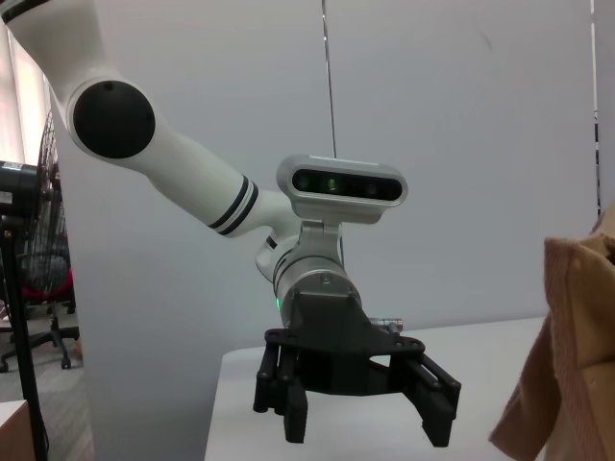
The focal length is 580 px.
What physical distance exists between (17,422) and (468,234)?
0.925 meters

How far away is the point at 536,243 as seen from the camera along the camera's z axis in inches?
35.23

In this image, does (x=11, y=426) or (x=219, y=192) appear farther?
(x=11, y=426)

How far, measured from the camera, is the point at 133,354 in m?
0.841

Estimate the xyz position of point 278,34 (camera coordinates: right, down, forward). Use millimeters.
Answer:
(-51, -282, 833)

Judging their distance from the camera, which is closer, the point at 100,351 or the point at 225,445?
the point at 225,445

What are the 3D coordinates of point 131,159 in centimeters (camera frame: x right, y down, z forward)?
(-15.6, -6.2, 50.1)

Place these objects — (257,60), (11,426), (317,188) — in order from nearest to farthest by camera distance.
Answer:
(317,188) → (257,60) → (11,426)

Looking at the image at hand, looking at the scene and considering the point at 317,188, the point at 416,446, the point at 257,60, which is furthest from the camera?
the point at 257,60

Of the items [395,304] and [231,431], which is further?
[395,304]

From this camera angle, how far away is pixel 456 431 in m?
0.524

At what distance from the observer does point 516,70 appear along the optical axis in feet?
2.858

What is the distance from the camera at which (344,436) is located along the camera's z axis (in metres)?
0.530

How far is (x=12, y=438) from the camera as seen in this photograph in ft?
3.670

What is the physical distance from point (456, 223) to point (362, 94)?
0.239 meters

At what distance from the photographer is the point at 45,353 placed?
322.1 centimetres

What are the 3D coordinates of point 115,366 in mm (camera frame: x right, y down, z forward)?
(-283, 193, 839)

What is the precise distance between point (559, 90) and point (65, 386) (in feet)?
8.196

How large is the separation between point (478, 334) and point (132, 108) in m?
0.571

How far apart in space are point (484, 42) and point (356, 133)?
23.0 centimetres

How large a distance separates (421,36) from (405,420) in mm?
557

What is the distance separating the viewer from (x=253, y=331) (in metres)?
0.857

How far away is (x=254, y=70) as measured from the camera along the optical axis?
0.833 meters
